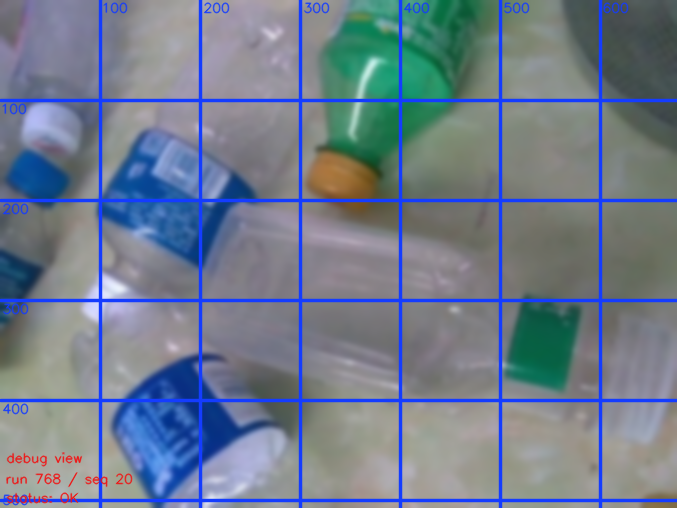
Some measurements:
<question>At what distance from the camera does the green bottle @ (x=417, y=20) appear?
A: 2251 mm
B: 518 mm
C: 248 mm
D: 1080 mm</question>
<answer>C: 248 mm</answer>
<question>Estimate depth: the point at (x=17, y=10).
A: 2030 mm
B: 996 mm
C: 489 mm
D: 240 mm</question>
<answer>C: 489 mm</answer>
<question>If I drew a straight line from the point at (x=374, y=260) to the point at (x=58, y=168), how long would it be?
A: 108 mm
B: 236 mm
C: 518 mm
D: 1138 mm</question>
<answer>B: 236 mm</answer>
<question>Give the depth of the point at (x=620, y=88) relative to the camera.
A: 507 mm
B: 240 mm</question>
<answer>B: 240 mm</answer>
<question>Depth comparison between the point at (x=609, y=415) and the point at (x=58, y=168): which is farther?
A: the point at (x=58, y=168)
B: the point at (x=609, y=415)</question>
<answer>A: the point at (x=58, y=168)</answer>
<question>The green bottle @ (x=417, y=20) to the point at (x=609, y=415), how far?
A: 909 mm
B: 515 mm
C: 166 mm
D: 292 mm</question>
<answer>C: 166 mm</answer>
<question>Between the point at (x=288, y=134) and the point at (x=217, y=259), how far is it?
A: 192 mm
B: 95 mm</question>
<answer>B: 95 mm</answer>
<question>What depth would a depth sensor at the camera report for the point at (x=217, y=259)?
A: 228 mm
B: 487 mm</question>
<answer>A: 228 mm</answer>
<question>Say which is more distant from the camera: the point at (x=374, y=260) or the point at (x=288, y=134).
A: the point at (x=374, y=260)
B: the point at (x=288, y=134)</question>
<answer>B: the point at (x=288, y=134)</answer>
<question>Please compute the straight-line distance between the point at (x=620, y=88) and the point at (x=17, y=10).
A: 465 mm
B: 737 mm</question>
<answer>A: 465 mm</answer>
